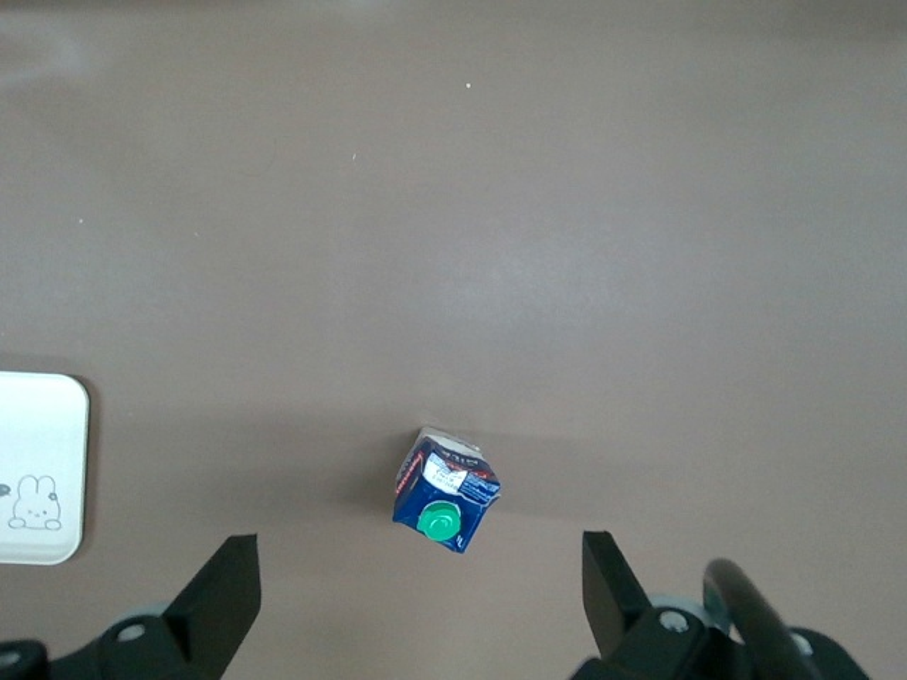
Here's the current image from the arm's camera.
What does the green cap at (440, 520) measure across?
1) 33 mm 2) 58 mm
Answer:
1) 33 mm
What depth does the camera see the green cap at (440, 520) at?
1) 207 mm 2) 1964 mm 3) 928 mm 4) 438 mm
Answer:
4) 438 mm
